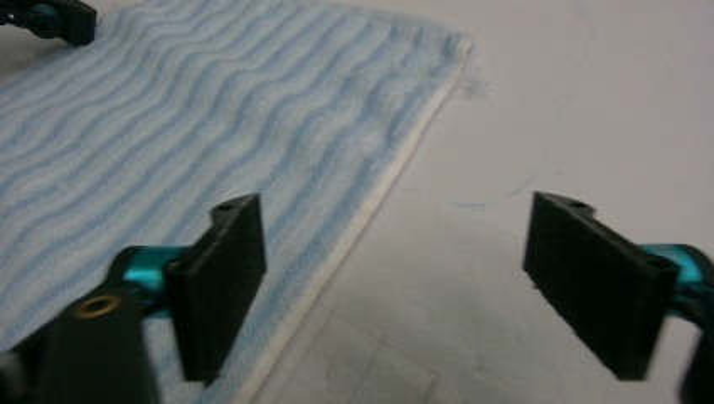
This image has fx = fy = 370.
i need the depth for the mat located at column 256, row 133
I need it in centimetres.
Somewhere near 18.4 centimeters.

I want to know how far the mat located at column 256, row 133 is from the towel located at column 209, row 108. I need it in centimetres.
My estimate is 3.8 centimeters.

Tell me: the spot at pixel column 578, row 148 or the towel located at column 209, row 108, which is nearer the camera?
I'd say the spot at pixel column 578, row 148.

